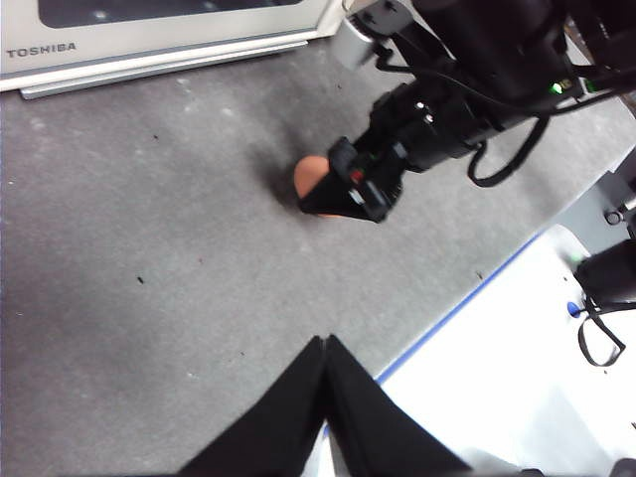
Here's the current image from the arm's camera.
Prompt: How far is the blue strip at (400, 360) laterally from where the fingertips are? Report lengths in centimeters.
Response: 6.1 centimeters right.

Prompt: How far forward, along the gripper's axis, is the blue strip at (400, 360) from the tips of the jaws? Report lengths in centimeters.
Response: 20.8 centimeters.

